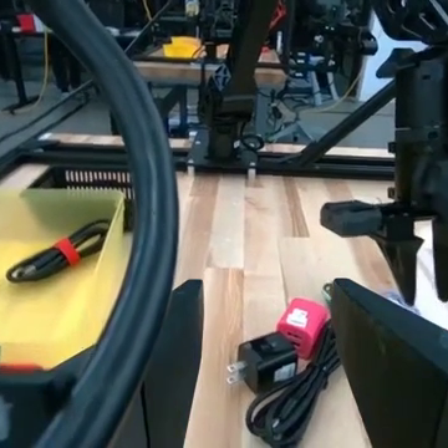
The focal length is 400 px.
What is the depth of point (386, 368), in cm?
7.6
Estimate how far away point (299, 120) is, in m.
3.15
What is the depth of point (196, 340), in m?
0.09
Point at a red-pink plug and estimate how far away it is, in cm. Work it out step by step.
Location: (305, 326)
Edge pixels: (280, 318), (319, 334)
Size in pixels = √((319 - 280)² + (334 - 318)²) = 42 px
Actual size ≈ 3.6 cm
Depth = focal length × actual size / size in pixels = 400 × 3.6 / 42 = 34.3 cm
